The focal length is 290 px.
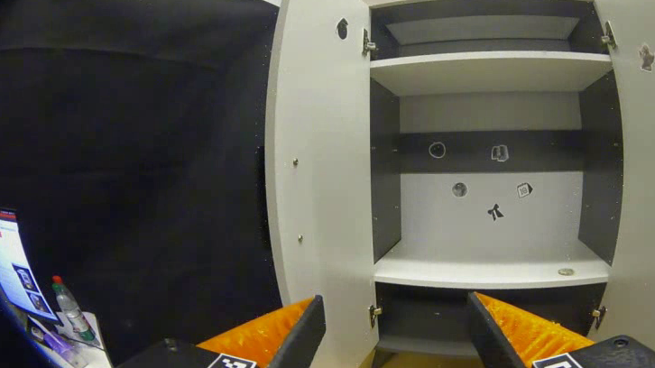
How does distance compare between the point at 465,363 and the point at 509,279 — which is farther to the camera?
the point at 465,363

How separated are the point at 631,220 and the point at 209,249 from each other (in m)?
1.109

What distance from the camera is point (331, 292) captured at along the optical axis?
1.236 ft

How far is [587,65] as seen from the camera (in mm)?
311

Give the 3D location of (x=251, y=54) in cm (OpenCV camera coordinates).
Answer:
(-30.6, -51.3, 94.0)

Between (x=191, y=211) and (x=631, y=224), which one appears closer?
(x=631, y=224)

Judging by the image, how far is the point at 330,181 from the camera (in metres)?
0.383

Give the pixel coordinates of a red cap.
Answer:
(58, 280)

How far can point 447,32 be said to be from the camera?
0.555 metres

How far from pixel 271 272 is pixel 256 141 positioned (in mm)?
582

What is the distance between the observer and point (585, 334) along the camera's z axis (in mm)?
331

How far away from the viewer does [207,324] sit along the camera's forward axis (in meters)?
0.888

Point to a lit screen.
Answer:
[11, 258]

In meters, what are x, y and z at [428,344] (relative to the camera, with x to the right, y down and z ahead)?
(0.184, 0.389, 0.503)

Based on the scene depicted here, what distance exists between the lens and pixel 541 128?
0.542 meters

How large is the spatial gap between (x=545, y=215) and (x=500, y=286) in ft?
0.998

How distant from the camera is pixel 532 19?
0.403 metres

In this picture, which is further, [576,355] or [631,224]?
[631,224]
